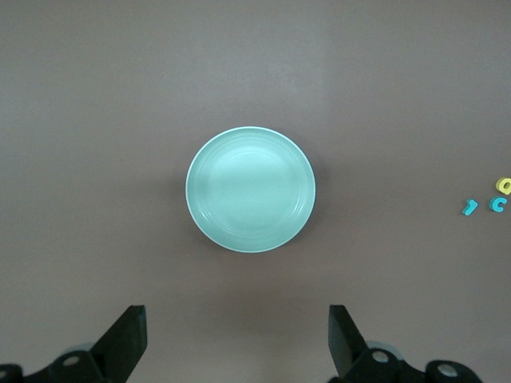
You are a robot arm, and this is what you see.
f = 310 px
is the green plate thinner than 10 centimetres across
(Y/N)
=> N
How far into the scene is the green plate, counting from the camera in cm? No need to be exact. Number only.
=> 49
